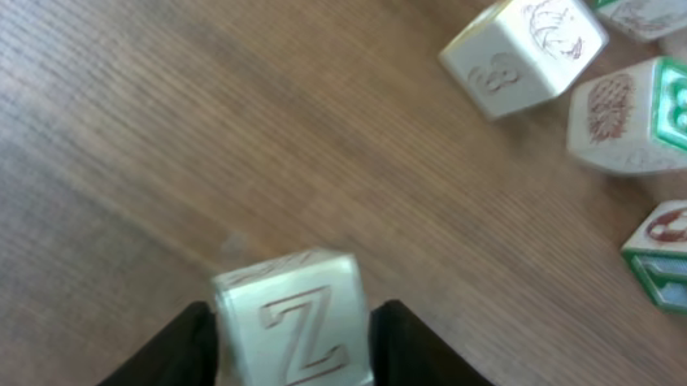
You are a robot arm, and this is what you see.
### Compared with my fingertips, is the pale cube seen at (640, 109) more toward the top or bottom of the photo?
The pale cube seen at (640, 109) is nearer the top of the photo than the fingertips.

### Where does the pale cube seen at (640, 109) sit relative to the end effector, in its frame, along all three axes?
Head 0.111 m to the right, 0.032 m up and 0.060 m forward.

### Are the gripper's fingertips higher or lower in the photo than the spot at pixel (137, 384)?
The gripper's fingertips are higher in the photo.

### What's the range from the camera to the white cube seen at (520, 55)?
Looks like 0.122 m.

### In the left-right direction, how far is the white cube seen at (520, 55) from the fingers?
Around 0.065 m to the right.

